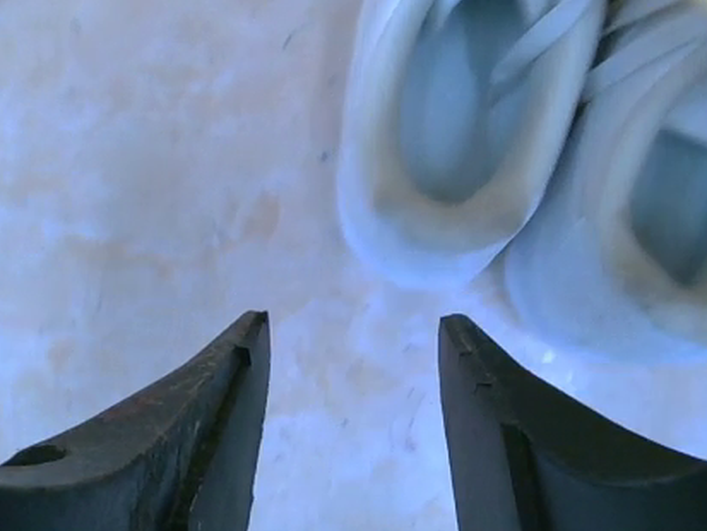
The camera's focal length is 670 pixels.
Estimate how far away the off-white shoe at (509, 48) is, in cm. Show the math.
Physical span ~ 7.6 cm
Edges: (354, 53), (595, 46)
Apparent span = sqrt((595 - 354)**2 + (53 - 46)**2) = 241 px
Distance = focal length * physical span / apparent span = 670 * 7.6 / 241 = 21.1 cm
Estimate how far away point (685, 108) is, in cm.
21.4
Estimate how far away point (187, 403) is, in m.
0.091
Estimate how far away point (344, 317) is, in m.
0.300
